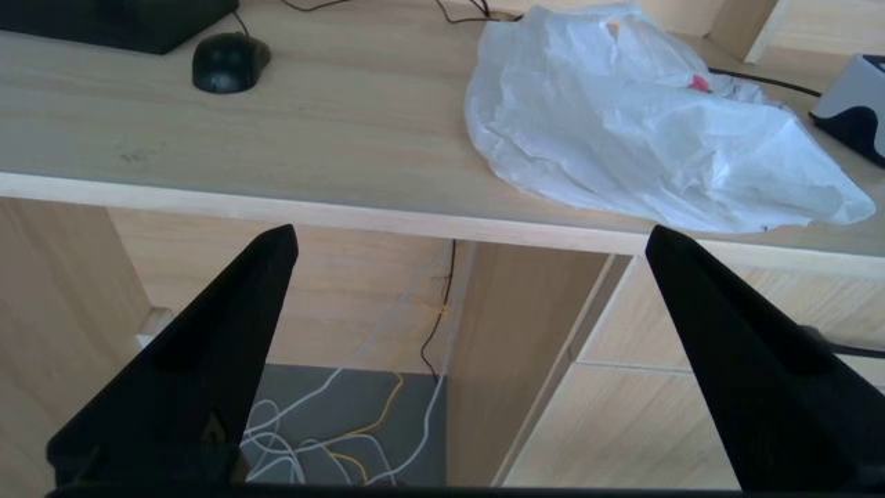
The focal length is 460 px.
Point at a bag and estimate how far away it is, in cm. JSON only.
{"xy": [650, 112], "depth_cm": 23.9}
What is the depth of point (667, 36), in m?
0.47
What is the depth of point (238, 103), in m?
0.37
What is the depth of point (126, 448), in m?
0.07
